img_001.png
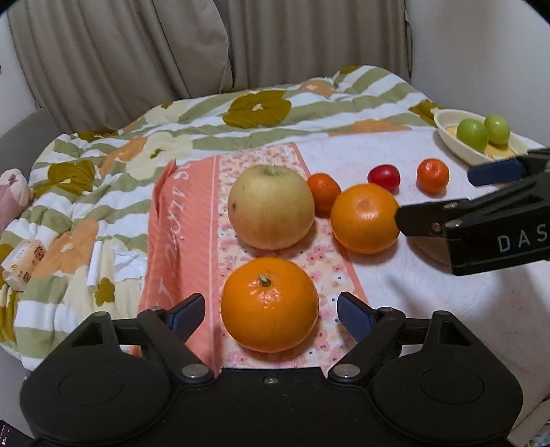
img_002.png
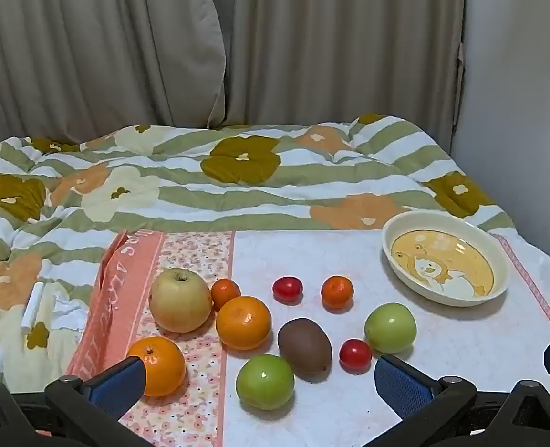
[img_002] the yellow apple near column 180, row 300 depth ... 36cm
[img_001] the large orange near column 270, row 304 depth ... 12cm
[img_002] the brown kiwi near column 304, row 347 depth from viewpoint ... 33cm
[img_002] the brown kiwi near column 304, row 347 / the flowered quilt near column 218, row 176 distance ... 83cm
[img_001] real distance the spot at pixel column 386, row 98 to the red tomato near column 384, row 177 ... 93cm
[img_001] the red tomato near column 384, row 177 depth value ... 24cm
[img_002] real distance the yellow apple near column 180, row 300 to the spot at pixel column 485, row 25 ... 152cm
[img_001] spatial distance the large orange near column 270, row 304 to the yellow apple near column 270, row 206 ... 8cm
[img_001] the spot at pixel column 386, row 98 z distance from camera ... 90cm
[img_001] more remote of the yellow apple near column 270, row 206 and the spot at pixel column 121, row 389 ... the yellow apple near column 270, row 206
